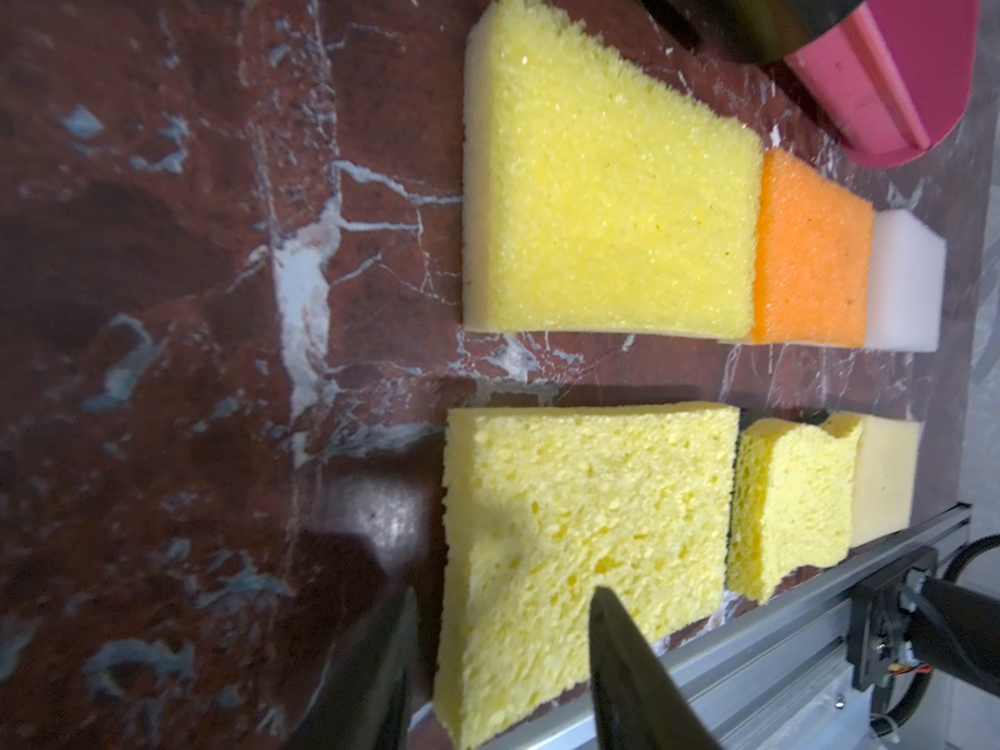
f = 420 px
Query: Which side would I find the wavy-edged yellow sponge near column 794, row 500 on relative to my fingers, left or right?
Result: Right.
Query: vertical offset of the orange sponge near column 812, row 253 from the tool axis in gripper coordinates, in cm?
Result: Up 4.9 cm.
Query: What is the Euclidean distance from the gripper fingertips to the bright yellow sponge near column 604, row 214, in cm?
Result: 9.6 cm.
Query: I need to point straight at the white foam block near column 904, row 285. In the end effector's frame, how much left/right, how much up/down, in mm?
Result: Right 232 mm, up 21 mm.
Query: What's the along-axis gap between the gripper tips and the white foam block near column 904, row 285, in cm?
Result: 17.4 cm.
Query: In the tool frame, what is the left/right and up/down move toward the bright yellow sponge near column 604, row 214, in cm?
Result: Right 2.8 cm, up 7.3 cm.
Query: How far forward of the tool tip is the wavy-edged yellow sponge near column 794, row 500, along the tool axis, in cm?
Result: 7.9 cm.
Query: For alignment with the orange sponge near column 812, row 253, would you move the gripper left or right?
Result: Right.
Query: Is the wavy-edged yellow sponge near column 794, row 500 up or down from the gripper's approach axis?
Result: Down.
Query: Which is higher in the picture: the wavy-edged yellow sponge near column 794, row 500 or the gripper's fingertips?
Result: The wavy-edged yellow sponge near column 794, row 500.
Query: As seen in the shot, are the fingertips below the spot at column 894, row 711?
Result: No.
